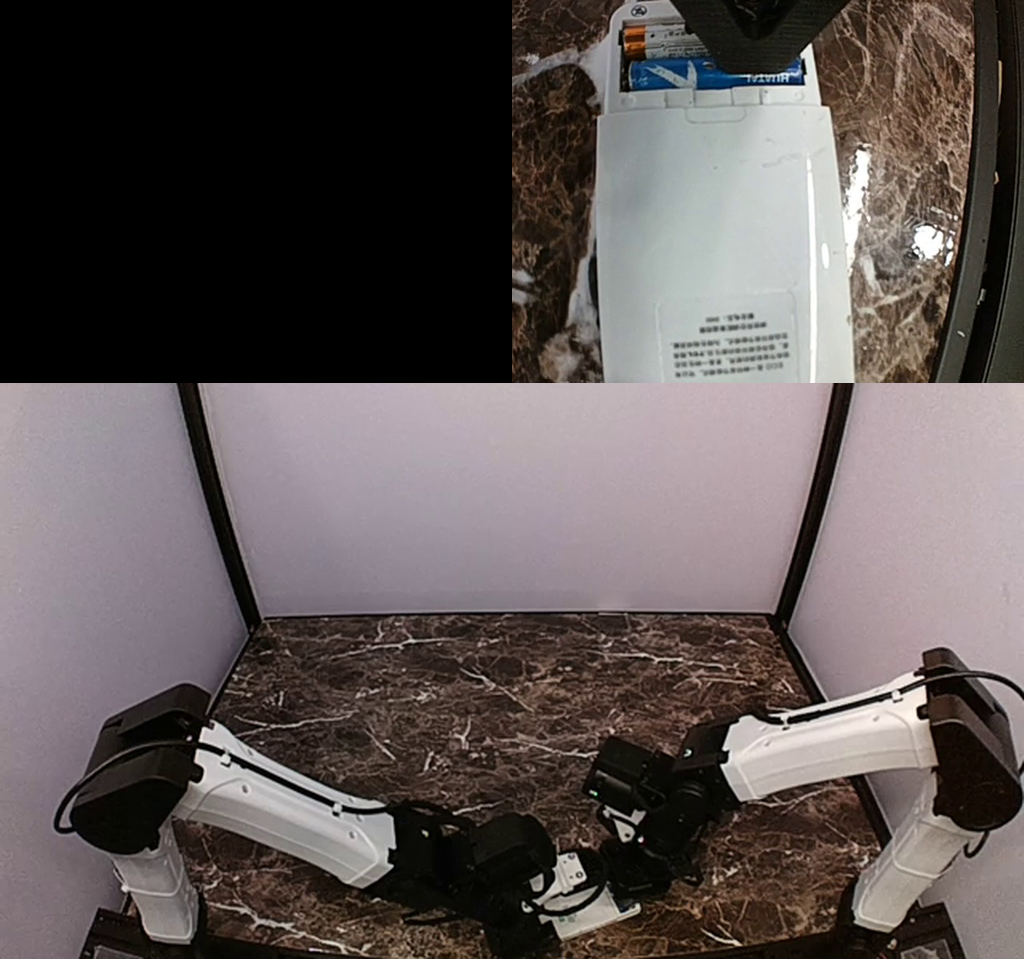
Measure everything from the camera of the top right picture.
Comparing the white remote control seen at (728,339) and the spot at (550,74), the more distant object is the spot at (550,74).
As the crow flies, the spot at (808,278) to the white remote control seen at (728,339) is 2.1 cm.
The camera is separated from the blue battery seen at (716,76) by 9.7 cm.
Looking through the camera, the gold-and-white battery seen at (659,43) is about 9.9 cm away.
